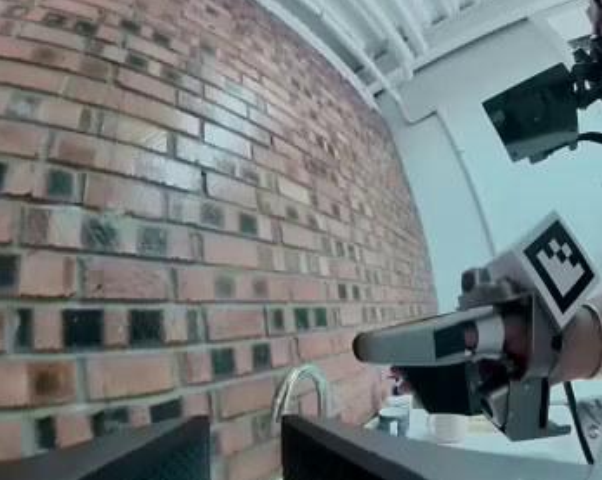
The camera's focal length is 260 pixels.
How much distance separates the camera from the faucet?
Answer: 0.351m
